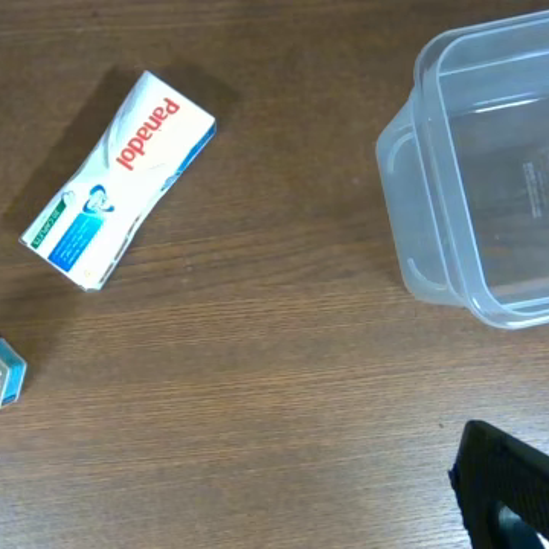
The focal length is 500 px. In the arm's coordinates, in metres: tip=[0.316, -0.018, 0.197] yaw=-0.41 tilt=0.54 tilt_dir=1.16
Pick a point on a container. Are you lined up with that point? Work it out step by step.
Container: pixel (543, 144)
Spot straight below the gripper: (218, 360)
Offset right in the picture ≈ 0.206 m
Offset up in the picture ≈ 0.138 m
Picture right, in the arm's axes = (cos(yaw), sin(yaw)) = (cos(-0.41), sin(-0.41)) = (0.917, -0.399)
Picture up, in the arm's axes = (-sin(yaw), cos(yaw)) = (0.399, 0.917)
Move = offset right × picture right + offset up × picture up = 0.206 × (0.917, -0.399) + 0.138 × (0.399, 0.917) = (0.244, 0.044) m
Goal = tip + move = (0.316, -0.018) + (0.244, 0.044) = (0.560, 0.026) m
Distance to move = √(0.244² + 0.044²) = 0.248 m
Lined up (within 0.02 m)? 0.248 ≥ 0.02, so no
